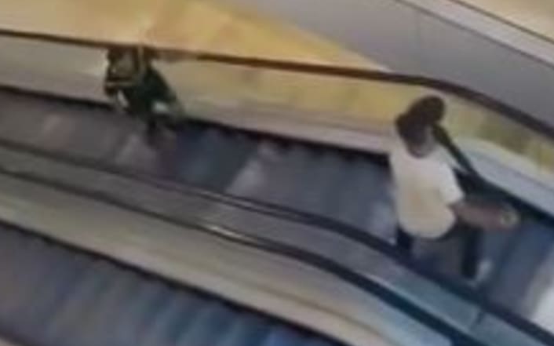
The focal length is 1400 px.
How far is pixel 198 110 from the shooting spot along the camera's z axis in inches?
268

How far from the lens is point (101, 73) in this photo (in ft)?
24.1

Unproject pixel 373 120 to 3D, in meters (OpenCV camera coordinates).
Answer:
(0.41, -0.22, 5.97)

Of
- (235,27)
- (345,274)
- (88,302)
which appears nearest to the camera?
(345,274)

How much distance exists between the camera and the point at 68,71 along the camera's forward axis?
7594 mm

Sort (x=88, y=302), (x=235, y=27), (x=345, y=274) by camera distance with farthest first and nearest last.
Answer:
(x=235, y=27) → (x=88, y=302) → (x=345, y=274)

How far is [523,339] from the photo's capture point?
199 inches

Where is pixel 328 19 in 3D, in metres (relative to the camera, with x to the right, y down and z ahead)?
(0.25, -0.74, 6.73)

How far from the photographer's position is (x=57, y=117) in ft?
24.8

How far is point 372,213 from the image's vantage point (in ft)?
19.4

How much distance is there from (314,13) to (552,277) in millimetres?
1931

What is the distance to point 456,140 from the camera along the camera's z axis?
550 centimetres

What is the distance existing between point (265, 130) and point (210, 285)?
1.01 m

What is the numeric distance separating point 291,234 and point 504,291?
89 centimetres

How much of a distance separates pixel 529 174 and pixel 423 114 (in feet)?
2.13

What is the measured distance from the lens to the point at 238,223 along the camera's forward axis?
5.65 metres

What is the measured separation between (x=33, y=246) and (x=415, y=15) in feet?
6.99

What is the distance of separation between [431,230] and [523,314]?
0.61 metres

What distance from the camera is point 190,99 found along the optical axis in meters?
6.80

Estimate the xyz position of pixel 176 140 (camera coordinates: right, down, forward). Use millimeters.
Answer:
(-499, -159, 6935)

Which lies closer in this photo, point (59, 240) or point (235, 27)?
point (59, 240)

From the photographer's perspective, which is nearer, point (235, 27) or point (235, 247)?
point (235, 247)

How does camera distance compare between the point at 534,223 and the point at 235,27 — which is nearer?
the point at 534,223
